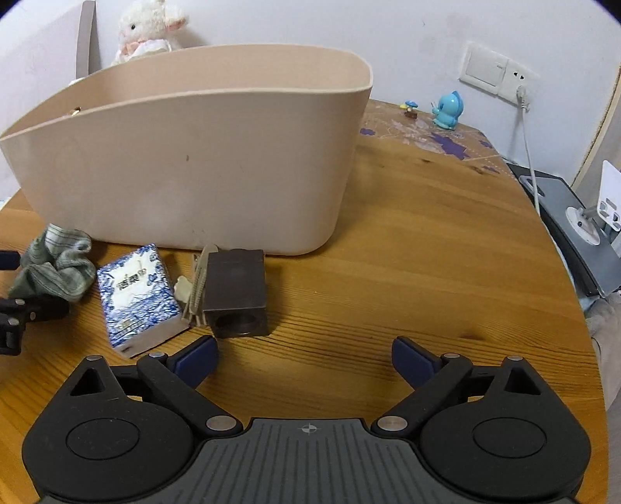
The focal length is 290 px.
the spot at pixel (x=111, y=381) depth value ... 7 cm
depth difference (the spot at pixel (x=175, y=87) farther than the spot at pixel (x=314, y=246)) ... 6 cm
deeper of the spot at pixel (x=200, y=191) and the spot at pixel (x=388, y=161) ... the spot at pixel (x=388, y=161)
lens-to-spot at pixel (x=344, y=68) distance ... 22 cm
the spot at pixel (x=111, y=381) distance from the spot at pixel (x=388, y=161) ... 33 cm
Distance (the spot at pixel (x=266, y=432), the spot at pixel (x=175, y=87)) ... 35 cm
